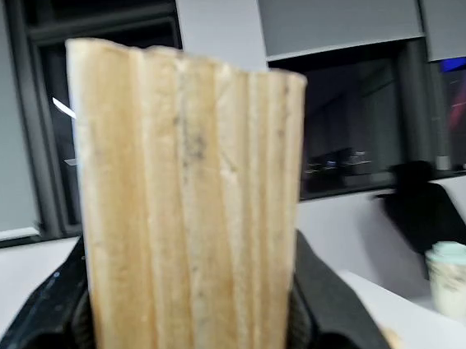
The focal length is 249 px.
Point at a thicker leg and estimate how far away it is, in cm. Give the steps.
Position in the image: (189, 198)
Edge pixels: (82, 212), (295, 212)
Span in pixels = 295 − 82 = 213 px
True span ≈ 5.1 cm
Distance from the camera = focal length × true span / span in pixels = 249 × 5.1 / 213 = 6.0 cm
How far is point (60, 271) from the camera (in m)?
0.066
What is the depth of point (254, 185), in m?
0.061
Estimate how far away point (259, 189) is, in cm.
6.1
